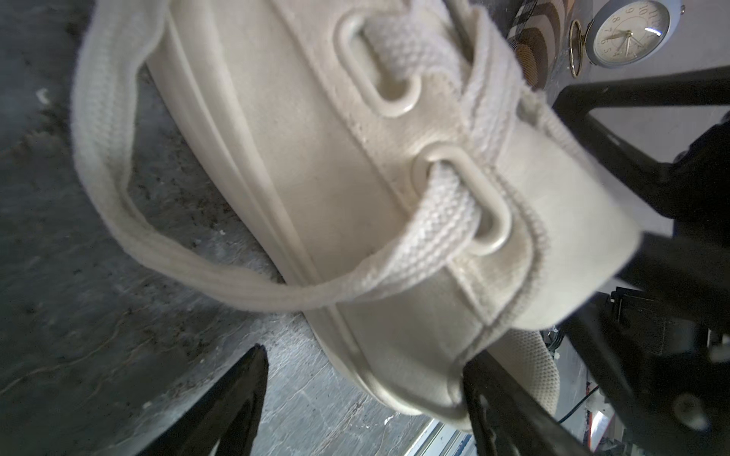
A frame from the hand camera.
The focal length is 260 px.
Comparing the surface at <300, 432> and the surface at <594, 277>, the smaller distance from the camera belongs to the surface at <594, 277>.
The surface at <422, 429> and the surface at <300, 432> are 120 mm apart.
From the viewpoint of this photo, the surface at <332, 79> is 55 mm away.
Seen from the camera, the surface at <588, 209> lies at a depth of 61 mm.
The distance from the camera to the surface at <422, 429> is 202 mm.
The distance from the camera to the surface at <259, 372> is 89 mm.
From the lens, the surface at <523, 390> is about 66 mm away.
The estimated distance from the surface at <259, 372> to the surface at <332, 79> is 90 mm.
